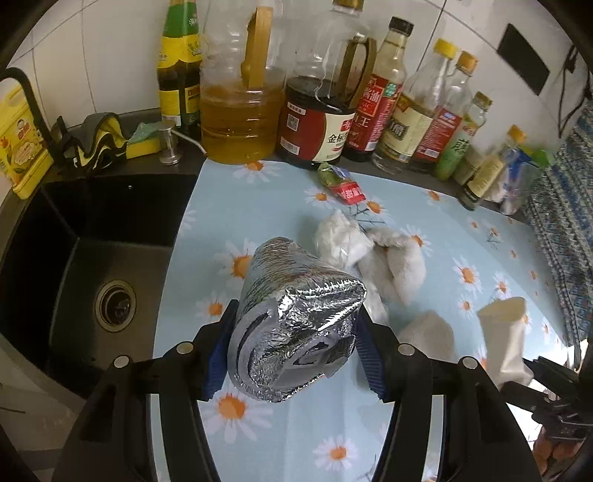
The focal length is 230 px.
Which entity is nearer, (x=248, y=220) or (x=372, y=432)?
(x=372, y=432)

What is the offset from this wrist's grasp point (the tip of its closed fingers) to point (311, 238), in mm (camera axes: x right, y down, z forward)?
(15, -45, 122)

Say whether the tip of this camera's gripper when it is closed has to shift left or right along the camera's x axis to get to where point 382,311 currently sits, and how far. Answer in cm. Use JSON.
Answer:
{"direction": "right", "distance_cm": 7.5}

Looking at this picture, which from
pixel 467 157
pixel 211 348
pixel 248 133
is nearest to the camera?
pixel 211 348

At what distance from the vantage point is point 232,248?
230 millimetres

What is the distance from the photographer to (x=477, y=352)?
206mm

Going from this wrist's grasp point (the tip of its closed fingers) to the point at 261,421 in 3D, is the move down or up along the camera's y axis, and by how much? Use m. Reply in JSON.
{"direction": "down", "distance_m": 0.110}

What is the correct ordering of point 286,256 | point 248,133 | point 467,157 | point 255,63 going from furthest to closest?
point 467,157 > point 248,133 > point 255,63 > point 286,256

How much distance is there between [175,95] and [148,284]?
33.8cm

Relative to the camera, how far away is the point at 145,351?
31.3 centimetres

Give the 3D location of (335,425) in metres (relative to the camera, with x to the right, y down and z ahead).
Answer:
(0.033, 0.156, 0.154)

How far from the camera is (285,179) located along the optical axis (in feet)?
0.972

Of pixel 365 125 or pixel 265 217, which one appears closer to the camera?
pixel 265 217

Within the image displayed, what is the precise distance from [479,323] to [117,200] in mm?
591

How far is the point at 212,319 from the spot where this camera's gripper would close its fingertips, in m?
0.100

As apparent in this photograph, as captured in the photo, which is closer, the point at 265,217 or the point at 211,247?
the point at 211,247

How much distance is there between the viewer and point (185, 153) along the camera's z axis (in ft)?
0.967

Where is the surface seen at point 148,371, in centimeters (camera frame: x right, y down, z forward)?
(-5.4, 4.5, 6.1)

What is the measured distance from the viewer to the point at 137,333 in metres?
0.325

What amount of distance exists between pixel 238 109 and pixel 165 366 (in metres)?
0.270

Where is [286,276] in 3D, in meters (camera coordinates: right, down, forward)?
(-0.004, 0.011, 0.089)

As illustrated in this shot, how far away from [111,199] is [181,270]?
245 mm

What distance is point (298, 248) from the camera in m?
0.131

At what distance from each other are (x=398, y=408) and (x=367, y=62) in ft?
0.956

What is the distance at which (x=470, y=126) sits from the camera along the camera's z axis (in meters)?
0.275

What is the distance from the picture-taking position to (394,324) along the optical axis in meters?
0.214

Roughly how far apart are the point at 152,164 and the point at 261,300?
0.318m
